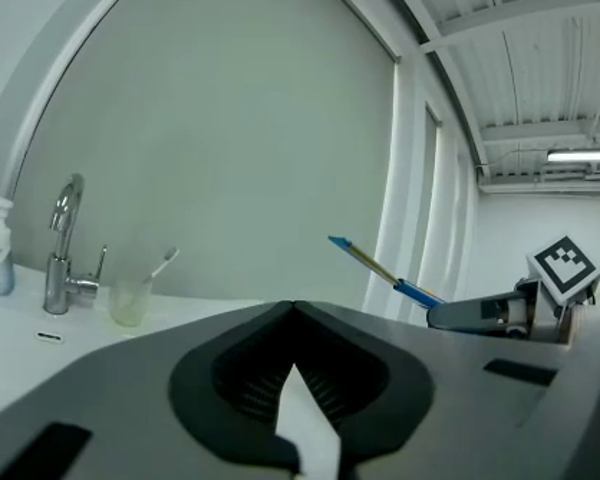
Question: camera to the point at (99, 250) distance pls
Round it. Spell it out.
Answer: Seventeen inches

Question: Is the separation between the point at (213, 170) and the camera under 39 inches?
Answer: Yes

Question: From this vantage point, how far off is the point at (415, 165)? Round it. Spell it out.
Answer: Forty-seven inches

Question: Determine the distance from the point at (213, 170) to the point at (99, 250). Round it. Spell it out.
Answer: Fifteen inches

